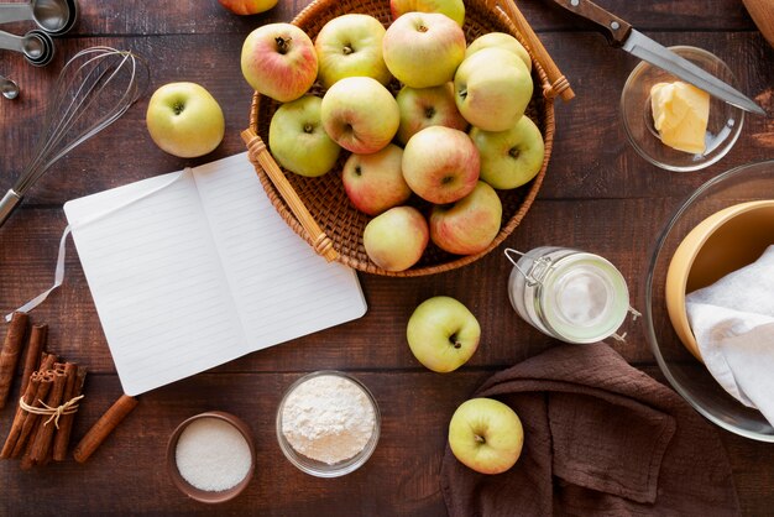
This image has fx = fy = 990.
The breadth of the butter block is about 6 cm.
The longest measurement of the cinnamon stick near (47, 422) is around 10 cm.
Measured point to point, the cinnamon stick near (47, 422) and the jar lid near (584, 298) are 53 cm apart.
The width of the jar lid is 8 cm.
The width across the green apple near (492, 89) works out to 7 cm.
